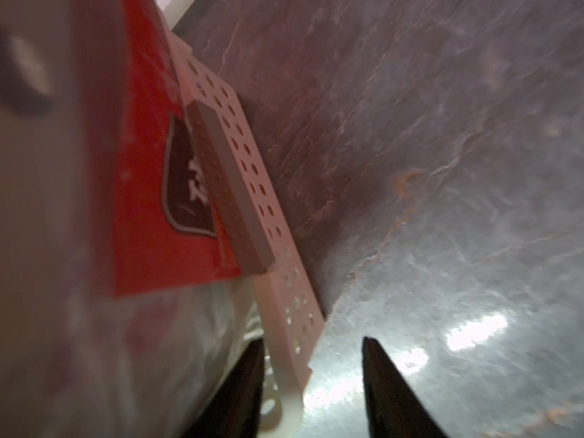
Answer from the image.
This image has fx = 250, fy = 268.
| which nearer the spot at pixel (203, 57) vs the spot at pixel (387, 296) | The spot at pixel (387, 296) |
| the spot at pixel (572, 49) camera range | 12 centimetres |
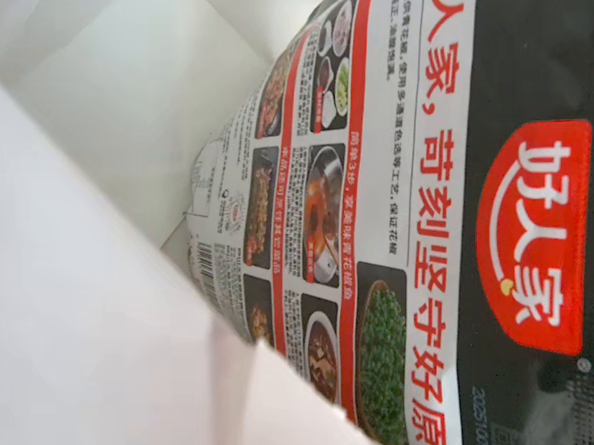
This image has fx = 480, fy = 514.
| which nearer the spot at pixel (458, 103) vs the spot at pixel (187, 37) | The spot at pixel (458, 103) |
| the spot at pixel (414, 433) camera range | 10 centimetres |
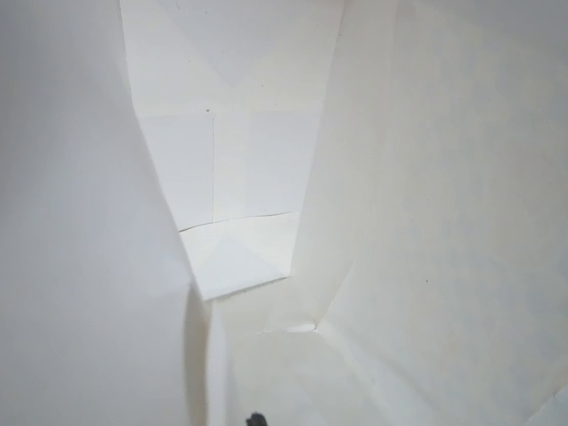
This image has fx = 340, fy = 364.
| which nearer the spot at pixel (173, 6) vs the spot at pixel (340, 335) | The spot at pixel (173, 6) |
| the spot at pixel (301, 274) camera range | 32 centimetres |
